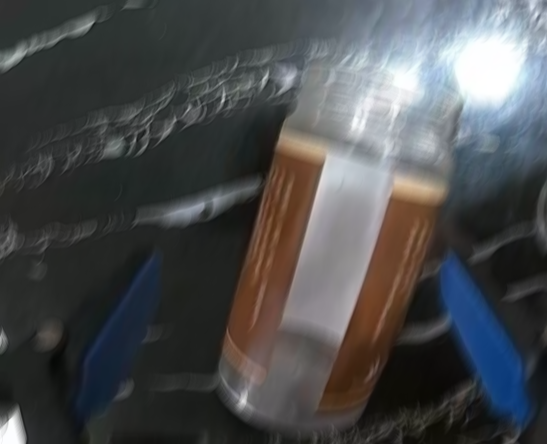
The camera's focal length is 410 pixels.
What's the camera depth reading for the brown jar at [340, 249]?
approx. 11.4 cm
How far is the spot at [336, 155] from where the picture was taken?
approx. 11.1 cm
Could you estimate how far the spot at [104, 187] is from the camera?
approx. 18.0 cm
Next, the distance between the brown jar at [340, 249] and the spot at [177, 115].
approx. 9.9 cm
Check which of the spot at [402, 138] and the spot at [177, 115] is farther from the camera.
the spot at [177, 115]
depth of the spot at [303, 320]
approx. 12.0 cm
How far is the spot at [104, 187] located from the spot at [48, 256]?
approx. 5.5 cm
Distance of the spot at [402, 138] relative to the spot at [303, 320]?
approx. 6.1 cm
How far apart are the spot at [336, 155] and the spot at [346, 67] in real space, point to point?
approx. 2.8 cm
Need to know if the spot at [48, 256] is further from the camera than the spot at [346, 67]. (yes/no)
yes
